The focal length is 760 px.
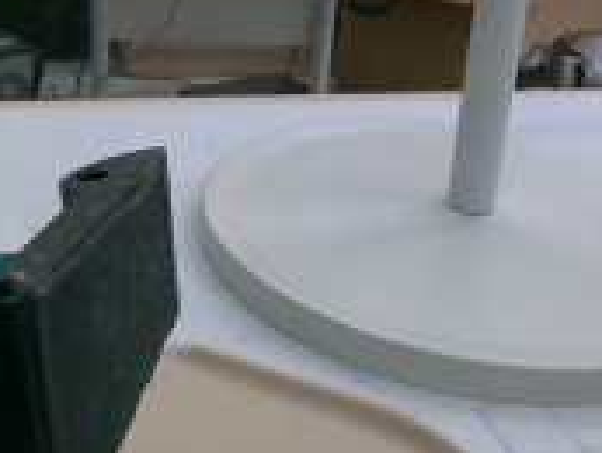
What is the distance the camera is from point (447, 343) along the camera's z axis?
8.51 inches

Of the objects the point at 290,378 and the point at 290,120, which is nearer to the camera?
the point at 290,378

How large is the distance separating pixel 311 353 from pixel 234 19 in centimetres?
185.7

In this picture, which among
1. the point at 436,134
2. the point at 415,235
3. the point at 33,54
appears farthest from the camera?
the point at 33,54

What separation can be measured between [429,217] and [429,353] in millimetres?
88

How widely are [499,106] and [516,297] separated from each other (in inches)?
2.96

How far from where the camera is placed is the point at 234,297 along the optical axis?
25.1cm

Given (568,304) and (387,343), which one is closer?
(387,343)

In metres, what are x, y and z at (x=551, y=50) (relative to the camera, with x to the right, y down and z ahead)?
(0.928, -0.649, 2.678)

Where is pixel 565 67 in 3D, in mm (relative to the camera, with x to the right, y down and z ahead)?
(915, -546, 2502)

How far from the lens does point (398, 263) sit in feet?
0.841

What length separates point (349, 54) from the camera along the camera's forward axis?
2539 millimetres

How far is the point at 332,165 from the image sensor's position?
0.330 m

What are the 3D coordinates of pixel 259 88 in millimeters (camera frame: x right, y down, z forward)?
(-127, -438, 2390)

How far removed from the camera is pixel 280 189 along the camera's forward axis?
0.304 metres

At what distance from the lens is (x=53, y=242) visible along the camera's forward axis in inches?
3.07

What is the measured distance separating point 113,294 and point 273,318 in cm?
15.5

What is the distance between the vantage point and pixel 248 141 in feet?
1.140

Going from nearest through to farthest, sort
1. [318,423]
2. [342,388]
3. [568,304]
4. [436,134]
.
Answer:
[318,423]
[342,388]
[568,304]
[436,134]

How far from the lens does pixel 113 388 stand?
0.086 m

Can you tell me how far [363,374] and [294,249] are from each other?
5.7 centimetres

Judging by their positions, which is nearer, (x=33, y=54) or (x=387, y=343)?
(x=387, y=343)

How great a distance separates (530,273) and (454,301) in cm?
3.7
